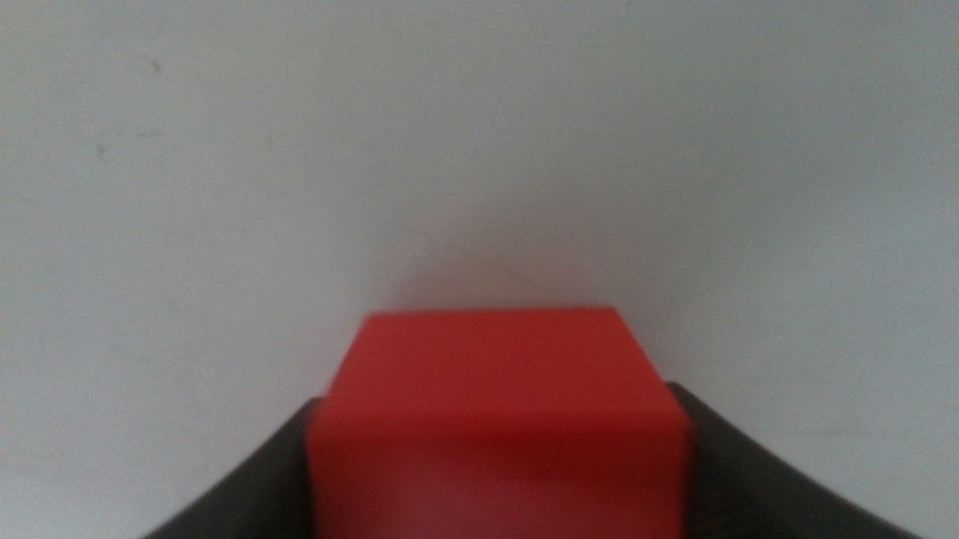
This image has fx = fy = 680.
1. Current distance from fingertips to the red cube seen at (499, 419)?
2.1 cm
